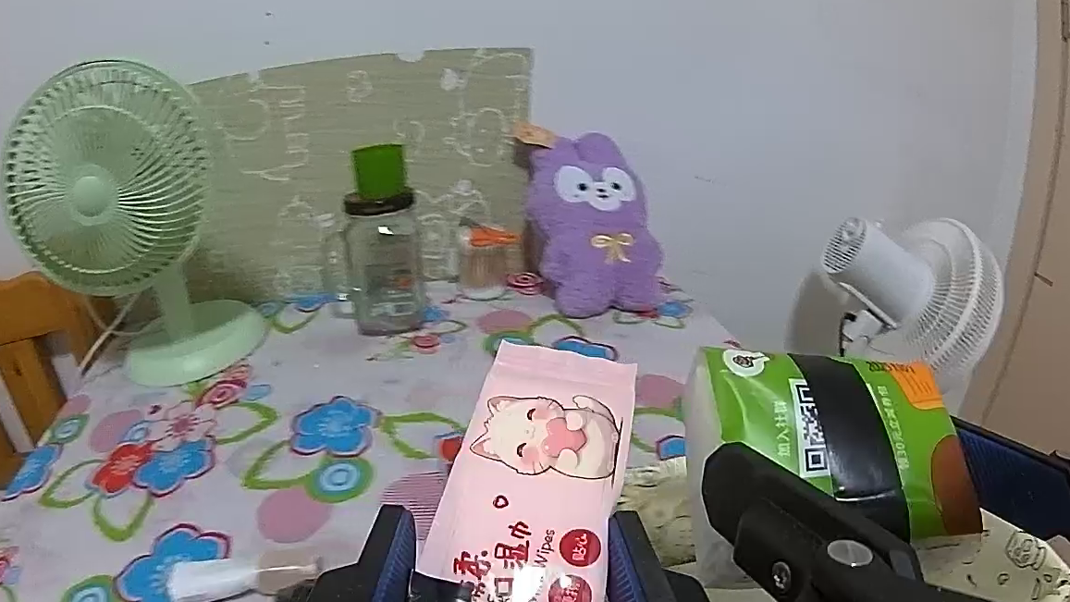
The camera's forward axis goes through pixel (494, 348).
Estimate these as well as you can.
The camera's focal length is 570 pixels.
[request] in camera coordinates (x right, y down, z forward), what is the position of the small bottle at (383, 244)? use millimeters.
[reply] (-116, -125, 527)
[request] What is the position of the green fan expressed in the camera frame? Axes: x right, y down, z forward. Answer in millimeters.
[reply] (-318, -171, 349)
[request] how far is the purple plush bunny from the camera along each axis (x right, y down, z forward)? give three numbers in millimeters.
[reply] (89, -179, 582)
